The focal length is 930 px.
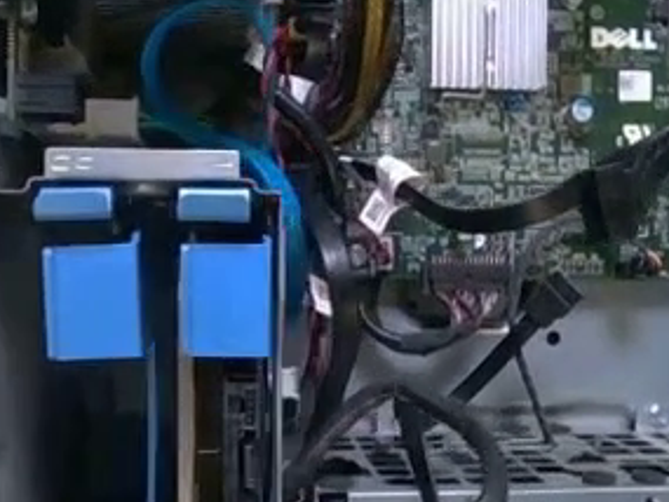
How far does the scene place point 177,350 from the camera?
0.215m

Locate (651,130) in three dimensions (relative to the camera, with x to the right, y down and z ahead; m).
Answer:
(0.121, -0.046, 0.364)

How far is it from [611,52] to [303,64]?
0.125m

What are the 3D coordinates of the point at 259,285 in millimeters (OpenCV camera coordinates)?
(-17, 8, 212)

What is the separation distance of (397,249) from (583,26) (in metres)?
0.110

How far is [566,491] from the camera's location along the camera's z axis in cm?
28.0

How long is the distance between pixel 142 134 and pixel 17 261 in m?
0.054

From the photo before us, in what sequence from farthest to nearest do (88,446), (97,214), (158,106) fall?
(88,446)
(158,106)
(97,214)

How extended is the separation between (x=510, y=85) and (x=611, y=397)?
0.132 m

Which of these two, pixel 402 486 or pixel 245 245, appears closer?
pixel 245 245

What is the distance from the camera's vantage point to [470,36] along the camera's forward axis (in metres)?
0.348

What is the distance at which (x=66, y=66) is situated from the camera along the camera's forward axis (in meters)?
0.250

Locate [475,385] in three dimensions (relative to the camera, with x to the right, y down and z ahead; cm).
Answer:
(5.2, 5.0, 34.5)

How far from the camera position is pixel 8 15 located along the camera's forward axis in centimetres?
22.0

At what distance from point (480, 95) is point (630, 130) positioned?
0.203ft

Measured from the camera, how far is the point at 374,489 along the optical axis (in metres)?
0.278

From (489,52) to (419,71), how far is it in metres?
0.026

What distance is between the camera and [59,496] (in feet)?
0.991

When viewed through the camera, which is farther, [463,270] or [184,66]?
[463,270]

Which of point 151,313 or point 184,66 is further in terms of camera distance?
point 184,66

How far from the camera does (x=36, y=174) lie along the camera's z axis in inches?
8.99

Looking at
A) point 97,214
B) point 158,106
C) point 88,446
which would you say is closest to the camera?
point 97,214

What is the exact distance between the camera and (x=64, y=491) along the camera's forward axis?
0.310m
